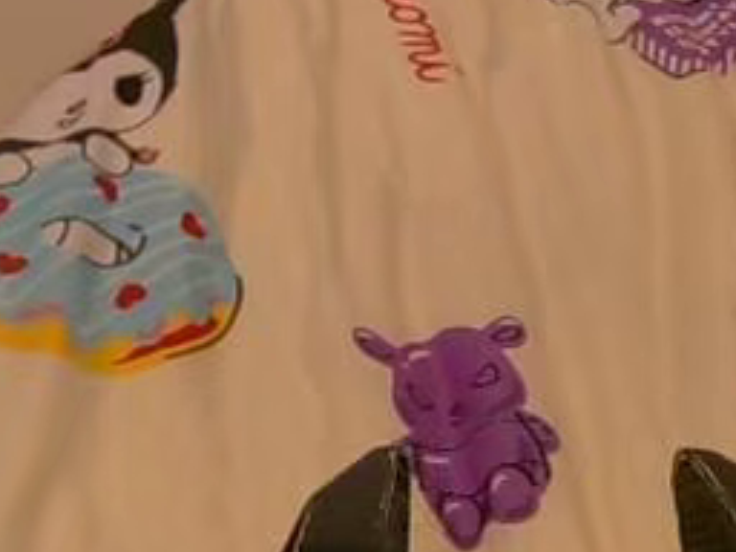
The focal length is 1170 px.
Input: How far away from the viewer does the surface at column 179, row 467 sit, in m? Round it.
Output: 0.47m
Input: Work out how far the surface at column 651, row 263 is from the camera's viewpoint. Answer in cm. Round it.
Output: 58cm
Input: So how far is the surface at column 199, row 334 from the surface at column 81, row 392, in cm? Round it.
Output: 6cm
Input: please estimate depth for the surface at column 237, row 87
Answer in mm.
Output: 613mm
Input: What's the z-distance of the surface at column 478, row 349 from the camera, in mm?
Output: 530mm
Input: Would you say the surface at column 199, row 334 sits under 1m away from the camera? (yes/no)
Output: yes
